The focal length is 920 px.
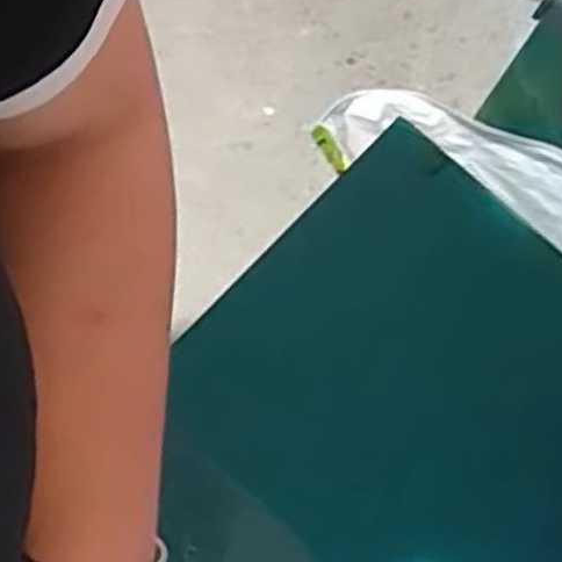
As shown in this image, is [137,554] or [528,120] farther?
[528,120]

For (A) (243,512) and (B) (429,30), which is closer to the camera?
(A) (243,512)

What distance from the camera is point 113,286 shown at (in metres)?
0.313

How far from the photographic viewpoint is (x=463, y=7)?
1439mm

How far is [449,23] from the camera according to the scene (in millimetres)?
1434

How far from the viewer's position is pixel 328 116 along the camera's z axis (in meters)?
0.971

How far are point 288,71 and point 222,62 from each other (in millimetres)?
107

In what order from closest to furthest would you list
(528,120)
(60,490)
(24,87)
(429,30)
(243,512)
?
(24,87) < (60,490) < (243,512) < (528,120) < (429,30)

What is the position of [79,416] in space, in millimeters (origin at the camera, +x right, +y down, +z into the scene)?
(-73, 48, 333)

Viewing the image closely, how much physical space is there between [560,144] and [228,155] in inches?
23.31

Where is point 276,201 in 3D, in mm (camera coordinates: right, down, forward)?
(-7, -123, 1398)

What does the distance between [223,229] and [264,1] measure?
39.5 centimetres

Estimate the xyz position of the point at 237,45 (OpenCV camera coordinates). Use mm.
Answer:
(-70, -379, 1453)

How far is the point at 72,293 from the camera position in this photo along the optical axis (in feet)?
1.017

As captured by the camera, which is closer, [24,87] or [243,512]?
[24,87]

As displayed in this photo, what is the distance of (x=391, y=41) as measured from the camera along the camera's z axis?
1.396 meters

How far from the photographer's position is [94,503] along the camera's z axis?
35.0 cm

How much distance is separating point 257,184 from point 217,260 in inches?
5.16

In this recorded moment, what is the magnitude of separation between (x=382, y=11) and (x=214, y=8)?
0.891ft

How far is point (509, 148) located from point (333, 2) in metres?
0.666

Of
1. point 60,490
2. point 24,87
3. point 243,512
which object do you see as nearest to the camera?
point 24,87

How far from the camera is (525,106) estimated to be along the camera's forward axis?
90.3cm

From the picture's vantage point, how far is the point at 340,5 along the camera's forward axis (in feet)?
4.805
